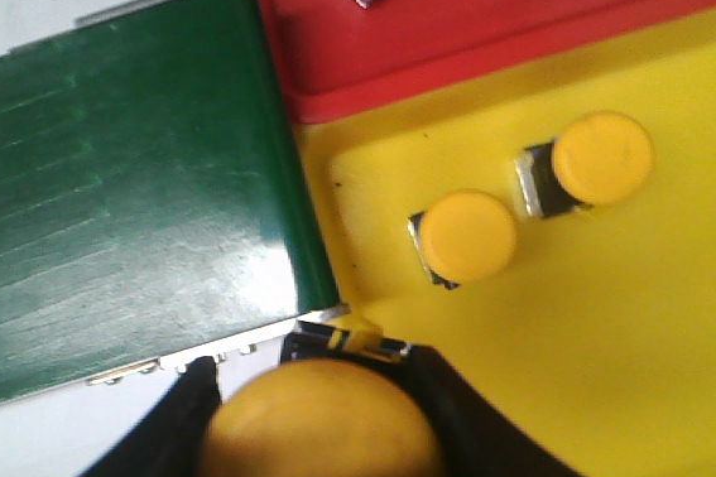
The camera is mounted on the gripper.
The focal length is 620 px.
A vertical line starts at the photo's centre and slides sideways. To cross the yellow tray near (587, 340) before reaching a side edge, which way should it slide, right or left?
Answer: right
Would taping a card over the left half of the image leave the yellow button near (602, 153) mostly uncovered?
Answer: yes
